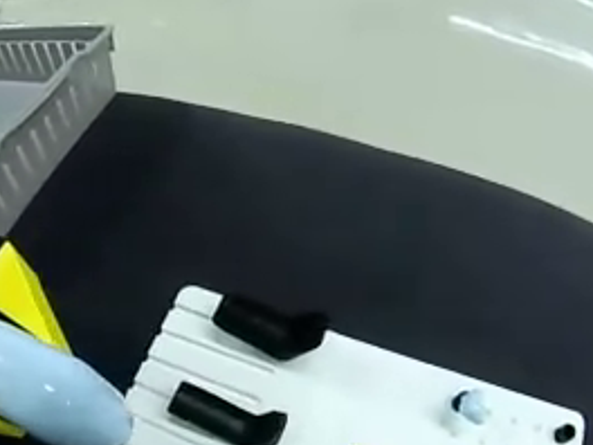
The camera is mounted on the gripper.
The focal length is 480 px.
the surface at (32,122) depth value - 0.342 metres.
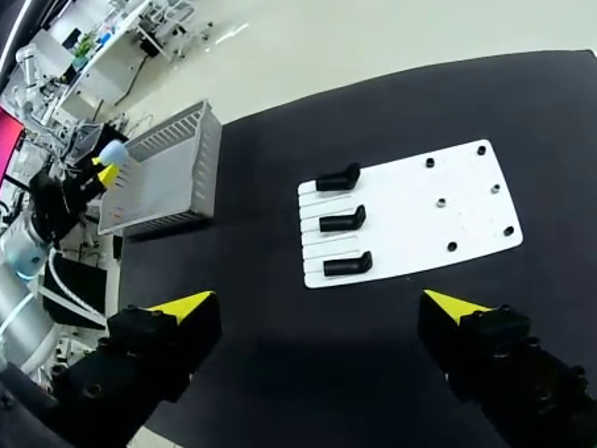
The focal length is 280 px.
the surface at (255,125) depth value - 0.520 metres.
